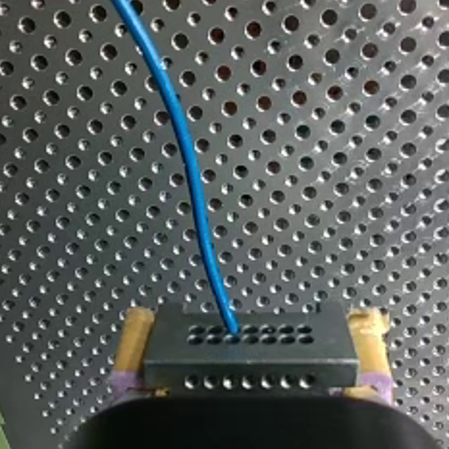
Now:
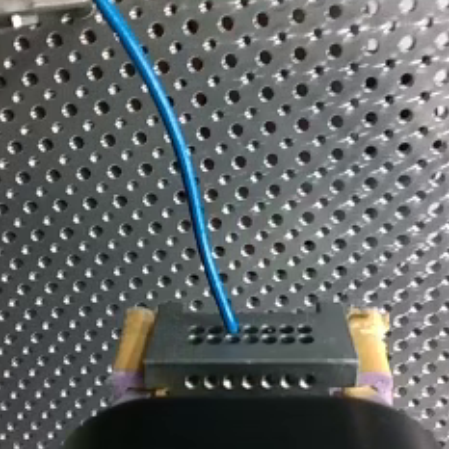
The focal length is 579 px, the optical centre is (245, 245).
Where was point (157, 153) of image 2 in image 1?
out of view
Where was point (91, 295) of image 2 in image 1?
[142, 133]
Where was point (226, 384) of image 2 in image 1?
moved
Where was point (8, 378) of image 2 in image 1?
[52, 244]
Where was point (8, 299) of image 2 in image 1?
[44, 145]
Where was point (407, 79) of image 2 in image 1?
out of view
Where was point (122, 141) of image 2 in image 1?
out of view
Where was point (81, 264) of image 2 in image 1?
[129, 93]
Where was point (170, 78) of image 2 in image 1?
out of view
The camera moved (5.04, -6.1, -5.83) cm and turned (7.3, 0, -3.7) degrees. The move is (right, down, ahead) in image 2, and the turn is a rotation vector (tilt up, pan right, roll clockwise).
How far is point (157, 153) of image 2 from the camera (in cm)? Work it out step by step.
Match in image 1: out of view, so can't triangulate
Depth ≈ 36.3 cm
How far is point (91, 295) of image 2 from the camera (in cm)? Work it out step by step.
Match in image 1: (142, 133)
Lens distortion: small
Corrected for the turn = (142, 133) rotated by (-7.3, 0, 3.7) degrees = (149, 202)
Parallax in y = 202 − 295 = -93 px
Pixels from centre = 202 − 245 = -43 px
Depth = (focal length × move down − pixels from centre × move ahead) / parallax = (579 × (-6.1) − (-43) × (-5.83)) / (-93) = (-3531.9 − 250.69) / (-93) = -3782.59 / (-93) = 40.7 cm
